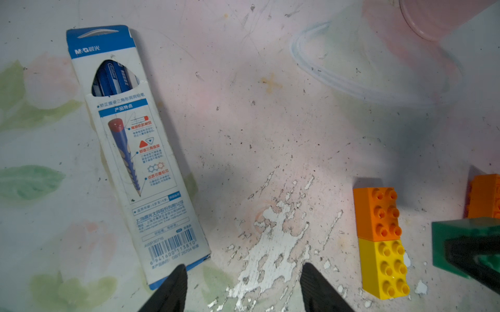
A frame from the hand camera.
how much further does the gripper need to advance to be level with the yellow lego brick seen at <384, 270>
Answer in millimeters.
approx. 41mm

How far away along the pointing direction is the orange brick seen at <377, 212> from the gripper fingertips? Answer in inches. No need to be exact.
approx. 3in

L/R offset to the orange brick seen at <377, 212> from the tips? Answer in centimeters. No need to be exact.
13cm to the right

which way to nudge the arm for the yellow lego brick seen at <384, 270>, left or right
right

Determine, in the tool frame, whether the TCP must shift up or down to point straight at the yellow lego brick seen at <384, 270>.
down

